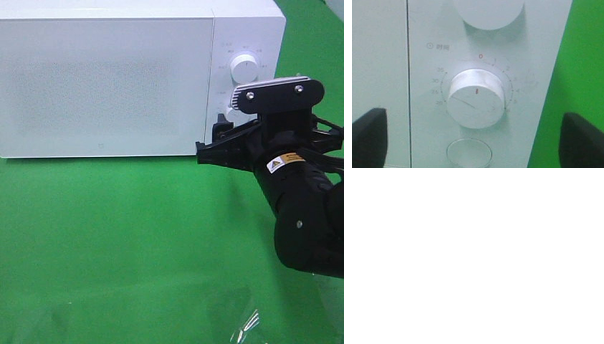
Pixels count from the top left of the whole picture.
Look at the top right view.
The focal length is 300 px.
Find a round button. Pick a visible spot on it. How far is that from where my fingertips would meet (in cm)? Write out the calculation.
Where the fingertips would meet: pixel (477, 131), depth ≈ 12.0 cm
Round button: pixel (470, 155), depth ≈ 23.6 cm
Forward = object depth - fingertip depth = 23.6 - 12.0 = 11.6 cm
Right of the fingertips ≈ -0.6 cm
Down from the fingertips ≈ 4.9 cm
Straight-line distance = √(forward² + right² + down²) = √(11.6² + (-0.6)² + 4.9²) = 12.6 cm
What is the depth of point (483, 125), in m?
0.199
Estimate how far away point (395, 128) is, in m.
0.229
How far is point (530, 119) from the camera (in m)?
0.217
